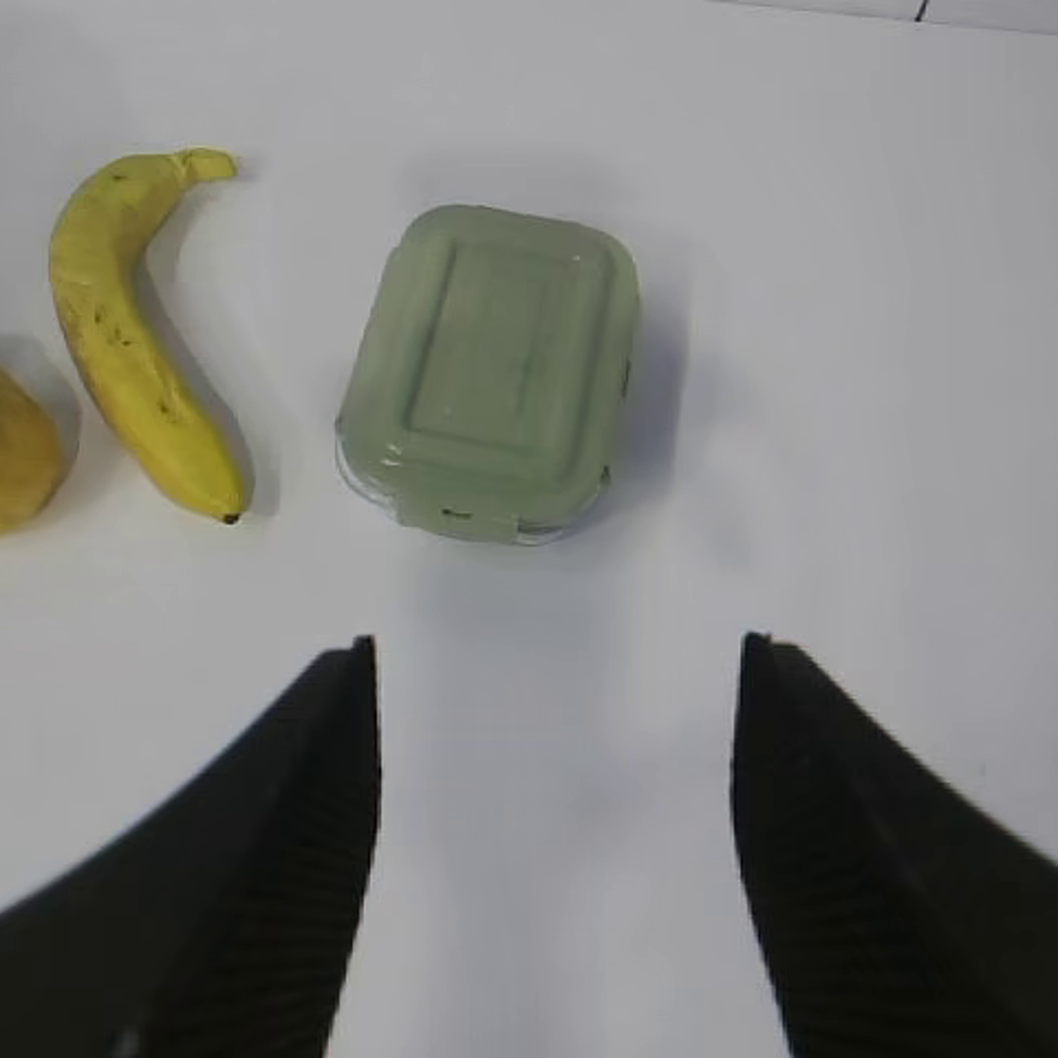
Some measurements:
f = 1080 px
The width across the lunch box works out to 4.1 inches.
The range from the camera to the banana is 17.5 inches.
